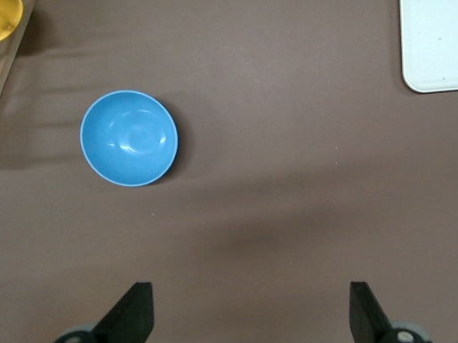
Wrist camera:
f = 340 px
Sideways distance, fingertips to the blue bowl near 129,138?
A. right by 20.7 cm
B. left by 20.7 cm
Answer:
B
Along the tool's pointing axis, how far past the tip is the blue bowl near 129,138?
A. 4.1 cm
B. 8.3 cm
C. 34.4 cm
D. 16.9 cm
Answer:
C
